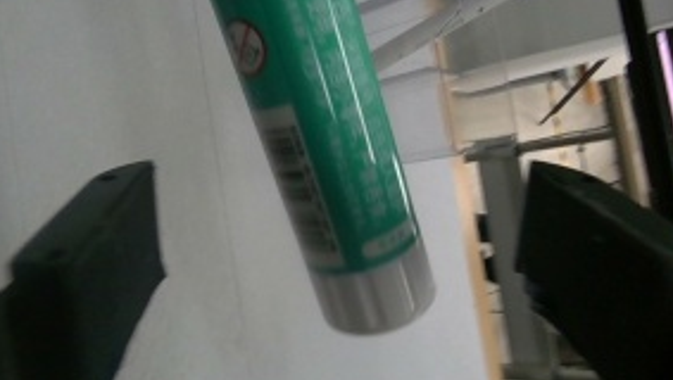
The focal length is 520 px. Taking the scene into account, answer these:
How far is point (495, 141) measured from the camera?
0.960 ft

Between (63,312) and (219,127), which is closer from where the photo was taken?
(63,312)

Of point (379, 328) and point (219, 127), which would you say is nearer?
point (379, 328)

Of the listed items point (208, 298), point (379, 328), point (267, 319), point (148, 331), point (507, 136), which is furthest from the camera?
point (507, 136)

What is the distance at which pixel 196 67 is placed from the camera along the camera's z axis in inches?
9.03

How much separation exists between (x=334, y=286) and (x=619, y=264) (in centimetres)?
4.8

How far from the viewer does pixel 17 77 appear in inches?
6.29

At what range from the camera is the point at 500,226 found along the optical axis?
163.2 cm

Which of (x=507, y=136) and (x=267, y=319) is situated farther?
(x=507, y=136)

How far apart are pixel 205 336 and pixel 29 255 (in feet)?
0.552

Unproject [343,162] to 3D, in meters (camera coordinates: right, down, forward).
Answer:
(0.001, -0.005, 0.091)

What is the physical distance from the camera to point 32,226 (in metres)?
0.160

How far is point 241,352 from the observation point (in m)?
0.235

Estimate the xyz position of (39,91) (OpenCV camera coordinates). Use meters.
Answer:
(-0.101, -0.033, 0.166)

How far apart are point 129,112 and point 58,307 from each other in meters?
0.152

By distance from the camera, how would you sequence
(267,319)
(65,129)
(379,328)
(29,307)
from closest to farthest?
(29,307) → (379,328) → (65,129) → (267,319)

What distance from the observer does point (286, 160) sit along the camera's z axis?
9.4cm

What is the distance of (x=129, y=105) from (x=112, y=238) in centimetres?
14.1

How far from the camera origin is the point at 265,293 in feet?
0.831

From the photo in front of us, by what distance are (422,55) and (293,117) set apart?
6.91 inches

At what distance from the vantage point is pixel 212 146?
0.233 meters

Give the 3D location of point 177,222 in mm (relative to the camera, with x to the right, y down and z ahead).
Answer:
(-66, 13, 211)

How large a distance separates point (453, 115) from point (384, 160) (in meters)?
0.221
